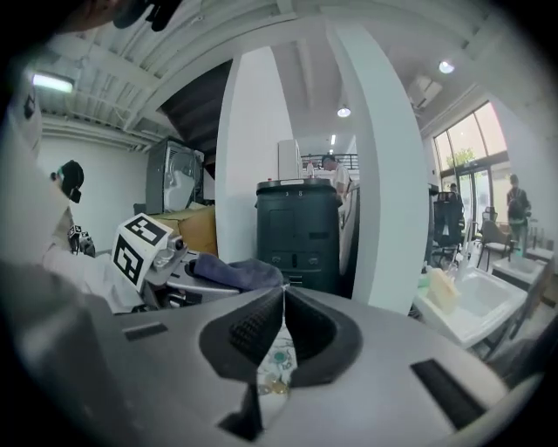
camera to the bin at x=301, y=231 distance pls
0.745 metres
camera to the point at x=279, y=337 distance pls
0.380 metres
camera to the point at x=364, y=299 distance pls
0.443 metres
camera to the point at x=269, y=103 distance pls
1.343 metres
camera to the point at x=172, y=190 distance pls
1.101 metres
camera to the point at x=281, y=116 distance pls
1.842 metres
